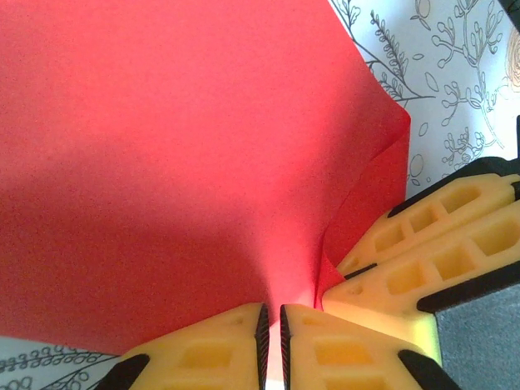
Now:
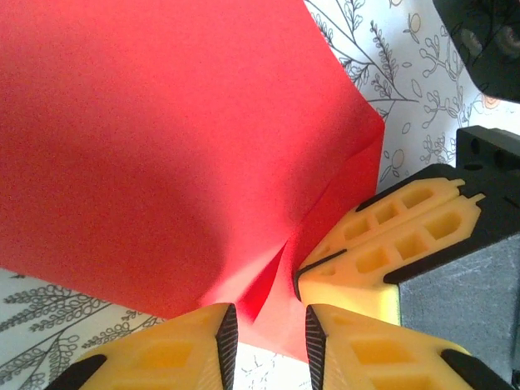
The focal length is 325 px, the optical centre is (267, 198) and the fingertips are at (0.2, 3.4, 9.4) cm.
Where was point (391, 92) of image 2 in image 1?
[402, 90]
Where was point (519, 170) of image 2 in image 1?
out of view
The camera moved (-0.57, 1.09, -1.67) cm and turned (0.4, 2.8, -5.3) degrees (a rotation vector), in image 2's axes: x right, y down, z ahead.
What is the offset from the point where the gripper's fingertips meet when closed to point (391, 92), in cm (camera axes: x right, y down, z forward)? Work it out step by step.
Match in image 1: (402, 90)
Lens distortion: small, but there's too little parallax to triangulate reliably
Depth by eye: about 13.1 cm
Right of the camera = (x - centre x) * depth / focal length = (391 - 267) * 13.1 / 325 = 5.0 cm
Down from the camera = (y - centre y) * depth / focal length = (92 - 198) * 13.1 / 325 = -4.3 cm
From the fingertips = (right, down, depth) - fingertips = (5.0, -4.3, 13.1) - (0.2, 3.4, 9.4) = (4.8, -7.7, 3.7) cm
Between the fingers? no
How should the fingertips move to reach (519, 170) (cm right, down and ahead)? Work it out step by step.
Match in image 1: out of view, so can't triangulate
Depth by eye: about 9.9 cm
Right of the camera: about 7.8 cm
Down from the camera: about -0.9 cm
From the fingertips = (right, down, depth) - fingertips = (7.8, -0.9, 9.9) - (0.2, 3.4, 9.4) = (7.6, -4.3, 0.5) cm
Between the fingers? no
